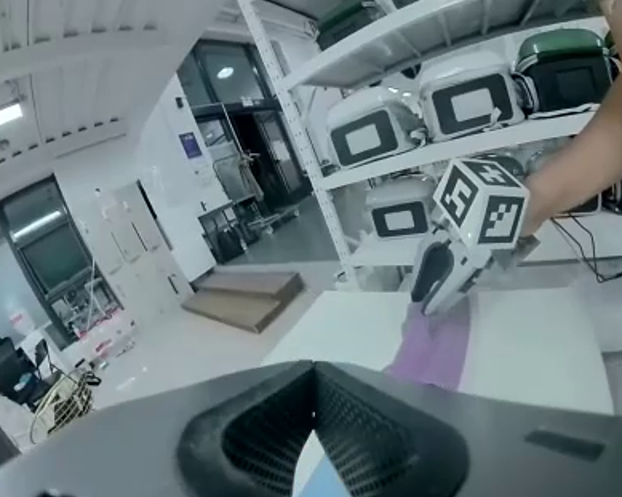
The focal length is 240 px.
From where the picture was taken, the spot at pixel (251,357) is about 1.75m away.
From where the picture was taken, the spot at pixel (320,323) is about 0.55m away.
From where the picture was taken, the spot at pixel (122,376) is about 2.01m away.
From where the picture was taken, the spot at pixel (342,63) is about 0.77m away.
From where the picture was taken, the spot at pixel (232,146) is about 4.86m away.
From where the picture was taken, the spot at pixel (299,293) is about 2.39m away.
